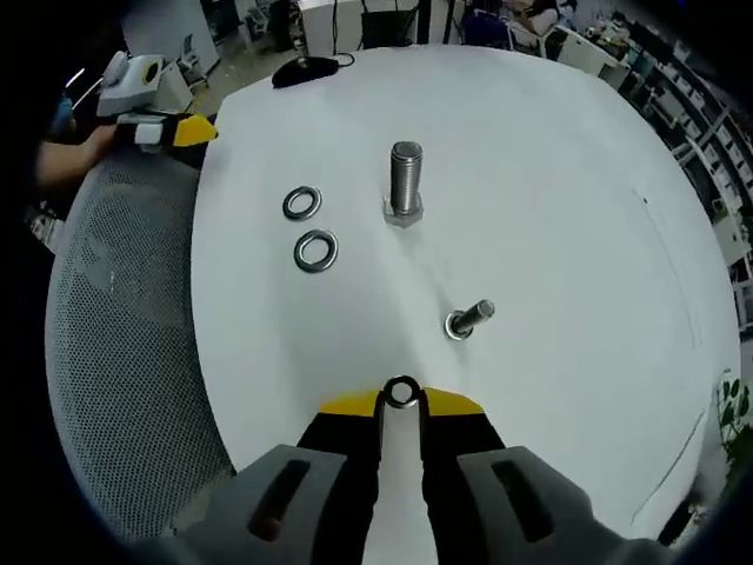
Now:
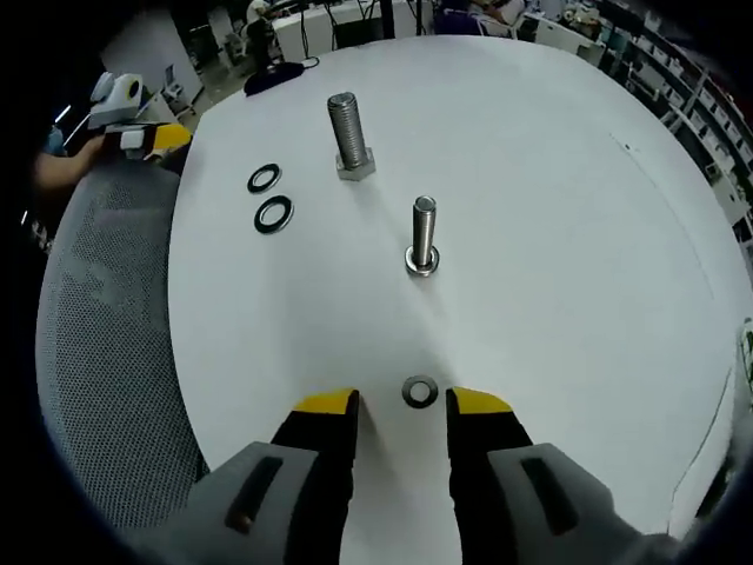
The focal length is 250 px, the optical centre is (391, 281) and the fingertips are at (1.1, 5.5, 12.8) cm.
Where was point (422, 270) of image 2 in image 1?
[458, 336]
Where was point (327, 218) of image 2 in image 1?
[373, 264]
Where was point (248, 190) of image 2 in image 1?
[283, 213]
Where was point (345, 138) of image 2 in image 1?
[401, 188]
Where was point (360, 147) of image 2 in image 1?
[413, 198]
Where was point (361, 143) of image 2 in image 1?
[414, 193]
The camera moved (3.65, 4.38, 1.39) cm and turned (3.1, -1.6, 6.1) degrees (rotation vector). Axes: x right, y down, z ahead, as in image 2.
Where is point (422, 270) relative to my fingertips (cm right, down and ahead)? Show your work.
Same point in image 1: (458, 336)
Lens distortion: small
Without the rotation = (458, 336) rotated by (-3.1, 1.6, -6.1) degrees = (473, 343)
Shift in y = 343 - 270 = 73 px
Pixels from centre = 343 - 281 = 62 px
Depth = (focal length * move down - pixels from centre * move ahead) / shift = (250 * 4.38 - 62 * 1.39) / 73 = (1095 - 86.18) / 73 = 1008.82 / 73 = 13.8 cm
Right of the camera = (x - centre x) * depth / focal length = (422 - 391) * 13.8 / 250 = 1.7 cm
Down from the camera = (y - centre y) * depth / focal length = (270 - 281) * 13.8 / 250 = -0.6 cm
Offset = (right, down, depth) - fingertips = (1.7, -0.6, 13.8) - (1.1, 5.5, 12.8) = (0.6, -6.1, 1.0) cm
Would the fingertips close on that exact spot? no
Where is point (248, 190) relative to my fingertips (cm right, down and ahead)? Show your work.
Same point in image 1: (283, 213)
Lens distortion: too large to triangulate
Depth by eye ≈ 19.0 cm
Right of the camera ≈ -13.1 cm
Down from the camera ≈ -8.4 cm
Offset = (right, down, depth) - fingertips = (-13.1, -8.4, 19.0) - (1.1, 5.5, 12.8) = (-14.2, -13.9, 6.2) cm
Would the fingertips close on that exact spot? no
